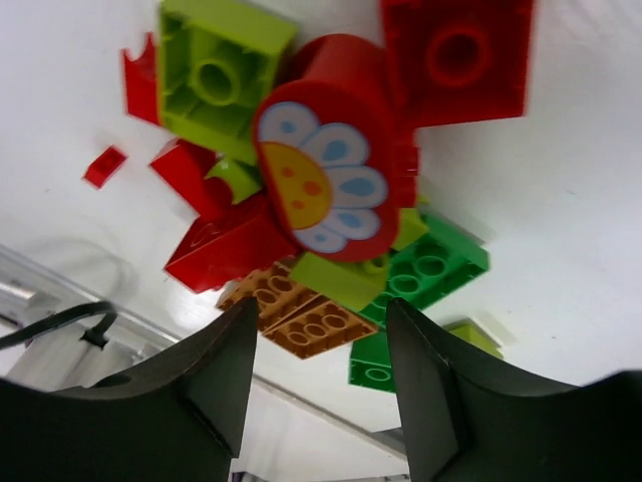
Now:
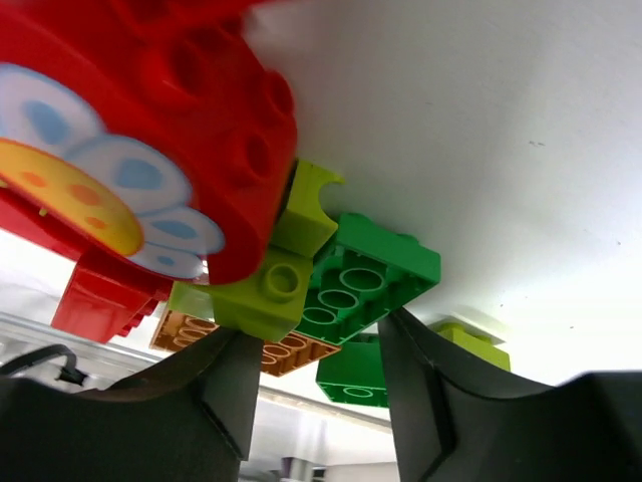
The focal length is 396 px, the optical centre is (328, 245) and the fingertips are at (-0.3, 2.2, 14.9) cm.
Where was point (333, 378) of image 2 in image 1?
[363, 356]
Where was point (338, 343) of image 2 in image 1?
[377, 326]
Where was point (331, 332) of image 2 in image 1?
[376, 314]
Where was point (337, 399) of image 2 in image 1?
[355, 381]
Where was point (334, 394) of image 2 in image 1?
[355, 375]
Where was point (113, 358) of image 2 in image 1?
[136, 329]
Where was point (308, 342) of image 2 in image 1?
[350, 323]
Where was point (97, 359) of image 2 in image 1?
[121, 327]
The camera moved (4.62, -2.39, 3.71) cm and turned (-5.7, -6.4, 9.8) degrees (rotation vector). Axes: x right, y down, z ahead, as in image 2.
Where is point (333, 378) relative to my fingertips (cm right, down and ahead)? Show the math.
Match in image 1: (363, 356)
Lens distortion: small
Without the rotation = (363, 356) rotated by (5.7, 6.4, -9.8) degrees = (422, 305)
Disparity in x = 422 - 333 = 89 px
Pixels from centre = 422 - 328 = 94 px
Depth = (focal length * move right - pixels from centre * move ahead) / disparity = (396 * 4.62 - 94 * 3.71) / 89 = (1829.52 - 348.74) / 89 = 1480.78 / 89 = 16.6 cm
Right of the camera = (x - centre x) * depth / focal length = (333 - 328) * 16.6 / 396 = 0.2 cm
Down from the camera = (y - centre y) * depth / focal length = (378 - 245) * 16.6 / 396 = 5.6 cm
Offset = (right, down, depth) - fingertips = (0.2, 5.6, 16.6) - (-0.3, 2.2, 14.9) = (0.5, 3.4, 1.7) cm
Between the fingers? no
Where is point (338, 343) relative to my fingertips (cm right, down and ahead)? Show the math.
Match in image 1: (377, 326)
Lens distortion: small
Without the rotation = (377, 326) rotated by (5.7, 6.4, -9.8) degrees = (431, 274)
Disparity in x = 431 - 338 = 93 px
Pixels from centre = 431 - 328 = 103 px
Depth = (focal length * move right - pixels from centre * move ahead) / disparity = (396 * 4.62 - 103 * 3.71) / 93 = (1829.52 - 382.13) / 93 = 1447.39 / 93 = 15.6 cm
Right of the camera = (x - centre x) * depth / focal length = (338 - 328) * 15.6 / 396 = 0.4 cm
Down from the camera = (y - centre y) * depth / focal length = (343 - 245) * 15.6 / 396 = 3.9 cm
Offset = (right, down, depth) - fingertips = (0.4, 3.9, 15.6) - (-0.3, 2.2, 14.9) = (0.7, 1.7, 0.7) cm
Between the fingers? maybe
